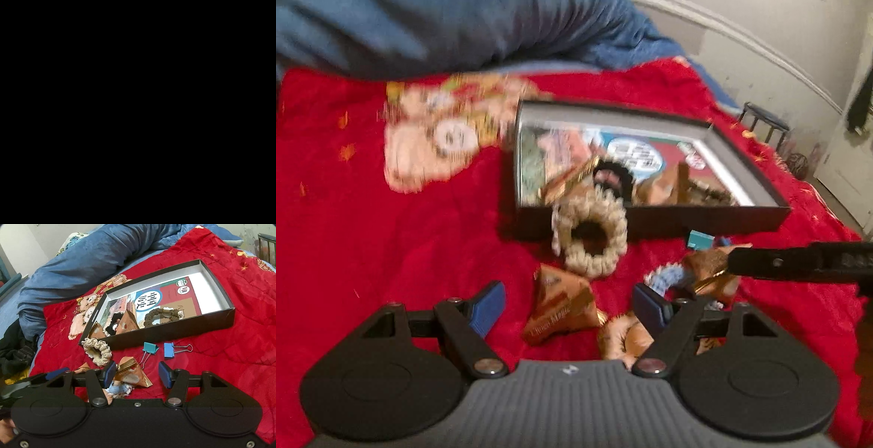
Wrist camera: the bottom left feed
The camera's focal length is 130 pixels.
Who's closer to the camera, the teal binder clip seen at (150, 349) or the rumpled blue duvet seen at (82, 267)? the teal binder clip
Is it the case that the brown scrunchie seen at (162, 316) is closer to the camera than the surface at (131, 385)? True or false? false
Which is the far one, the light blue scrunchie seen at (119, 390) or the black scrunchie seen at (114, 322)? the black scrunchie
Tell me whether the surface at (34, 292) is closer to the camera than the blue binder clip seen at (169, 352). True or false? false
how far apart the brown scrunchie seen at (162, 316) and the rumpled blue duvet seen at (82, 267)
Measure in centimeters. 53.0 centimeters
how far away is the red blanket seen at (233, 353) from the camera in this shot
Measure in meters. 0.144 meters
